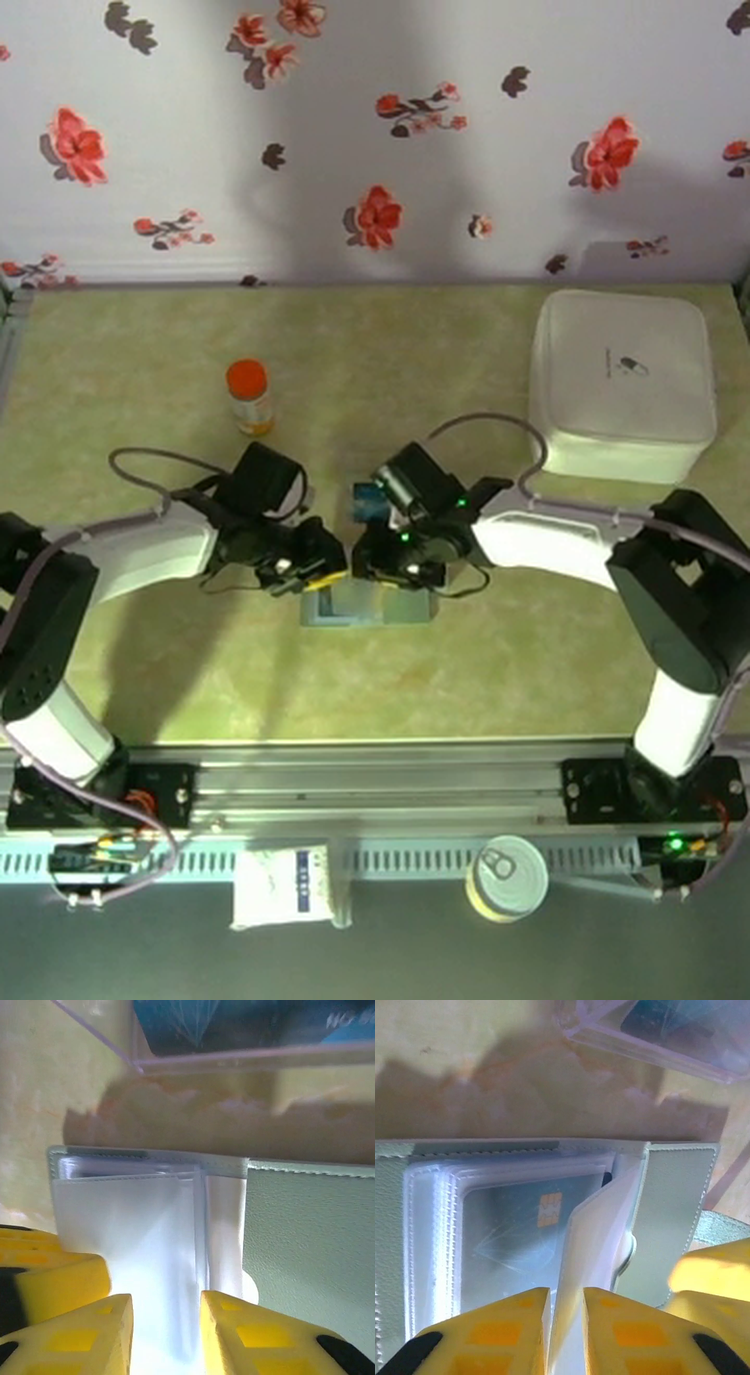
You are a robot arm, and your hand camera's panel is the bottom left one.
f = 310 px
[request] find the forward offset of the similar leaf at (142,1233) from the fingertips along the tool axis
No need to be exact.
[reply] ~3 cm
